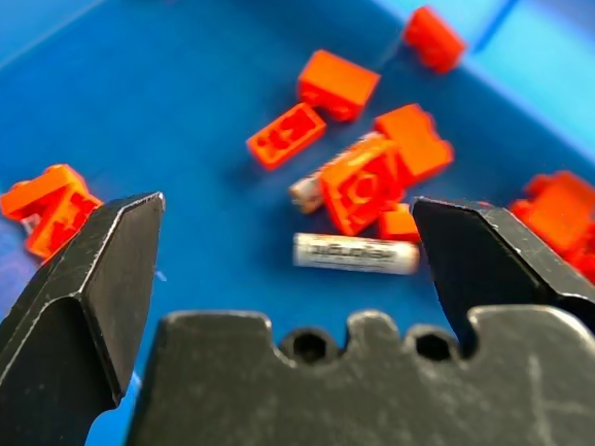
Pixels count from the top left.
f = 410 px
Tell me how wide the orange plastic block at (x=299, y=127) is. (in cm)
1.8
Length of the orange plastic block at (x=299, y=127) (longest side)? (in cm)
3.6
what length is the battery at (x=314, y=250)
(in cm)
5.2
Tell me the width of the battery at (x=314, y=250) in the real world. (in cm)
1.4
Compute the norm of the vector from the orange plastic block at (x=299, y=127) to the battery at (x=314, y=250). (in cm)
6.1
For this image, determine the depth of the orange plastic block at (x=299, y=127). (in cm)
19.5
